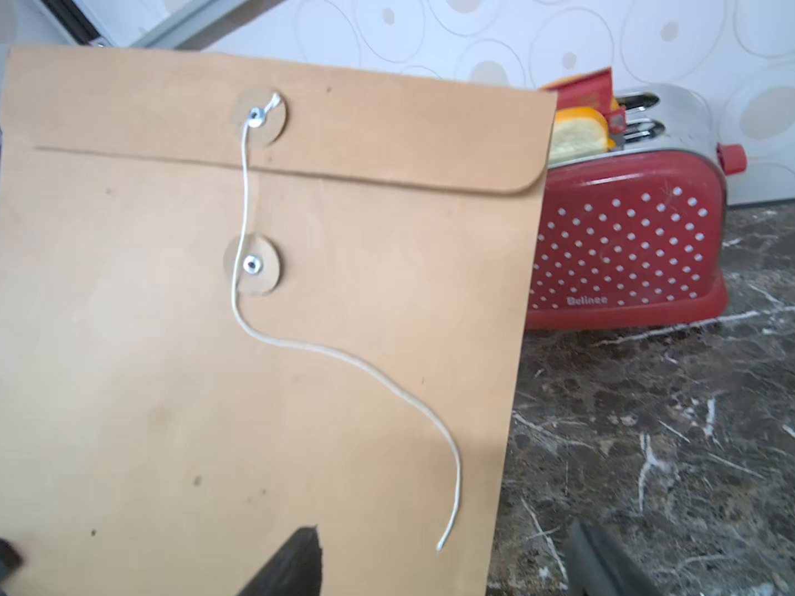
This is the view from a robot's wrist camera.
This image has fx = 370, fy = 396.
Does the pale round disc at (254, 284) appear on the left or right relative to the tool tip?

left

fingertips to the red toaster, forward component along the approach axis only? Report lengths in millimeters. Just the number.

286

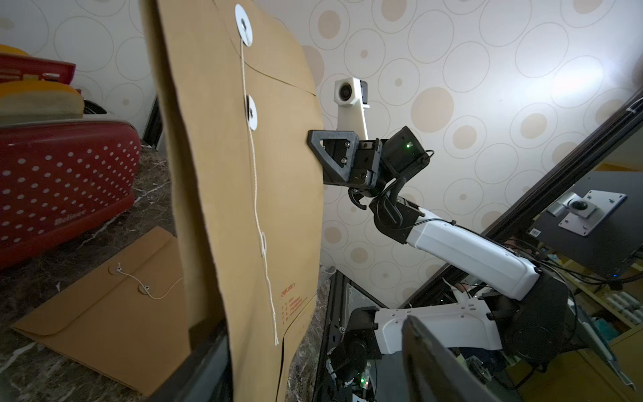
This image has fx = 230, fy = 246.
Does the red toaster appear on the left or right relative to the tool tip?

left

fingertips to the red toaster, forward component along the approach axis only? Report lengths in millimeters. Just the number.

229

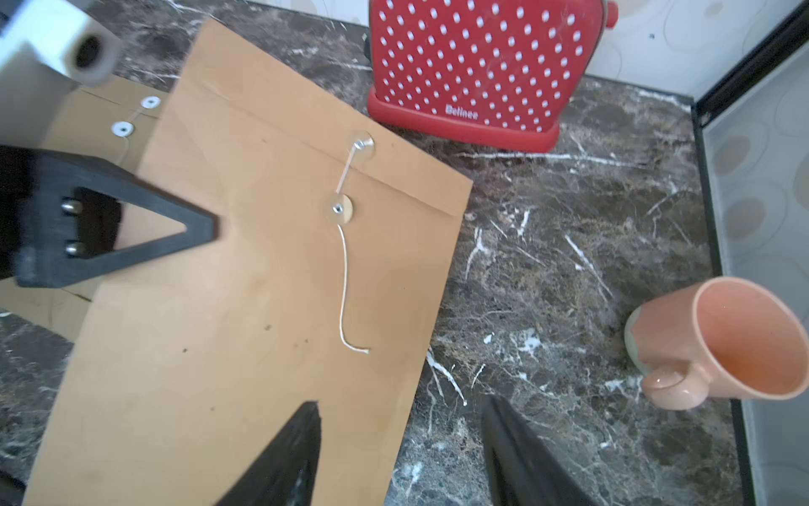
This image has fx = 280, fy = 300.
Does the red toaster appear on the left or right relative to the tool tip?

right

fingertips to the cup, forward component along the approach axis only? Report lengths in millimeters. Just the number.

144

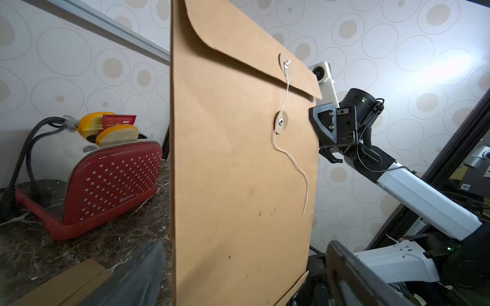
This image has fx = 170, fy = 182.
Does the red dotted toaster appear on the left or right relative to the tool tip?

left

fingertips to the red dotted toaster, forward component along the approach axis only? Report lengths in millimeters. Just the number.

230

